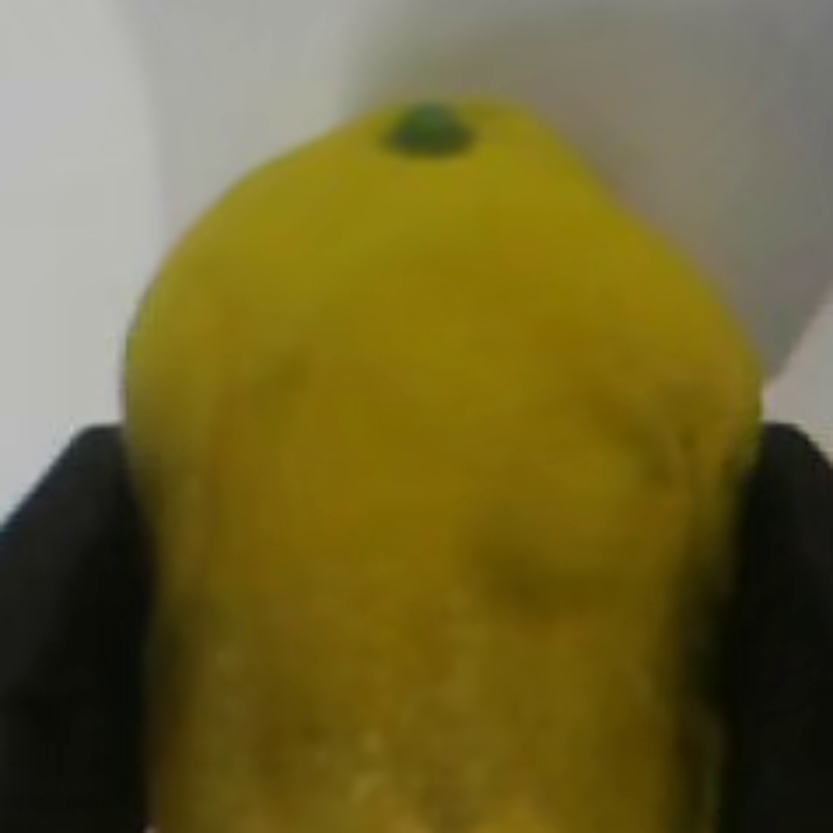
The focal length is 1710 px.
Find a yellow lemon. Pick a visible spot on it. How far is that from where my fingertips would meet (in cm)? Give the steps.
Where the fingertips would meet: at (432, 545), depth ≈ 12.1 cm
Yellow lemon: at (446, 414), depth ≈ 10.2 cm
Forward = object depth − fingertip depth = 10.2 − 12.1 = -1.9 cm
Right of the fingertips ≈ 0.1 cm
Down from the fingertips ≈ -1.2 cm
Total distance = √(forward² + right² + down²) = √((-1.9)² + 0.1² + (-1.2)²) = 2.2 cm
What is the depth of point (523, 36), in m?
0.134
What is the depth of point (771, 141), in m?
0.134
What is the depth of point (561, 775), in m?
0.101
